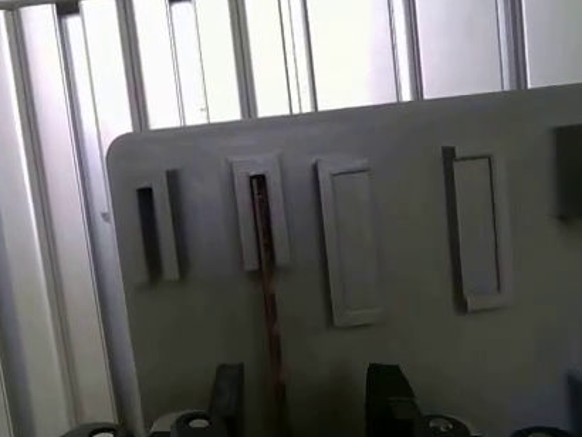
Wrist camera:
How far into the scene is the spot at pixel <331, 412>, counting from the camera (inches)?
8.1
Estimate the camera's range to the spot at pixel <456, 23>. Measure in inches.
8.2
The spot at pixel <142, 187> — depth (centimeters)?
18.3
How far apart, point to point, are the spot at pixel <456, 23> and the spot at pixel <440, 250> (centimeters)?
8.2
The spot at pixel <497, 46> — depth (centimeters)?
20.9
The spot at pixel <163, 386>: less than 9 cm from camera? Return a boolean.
false
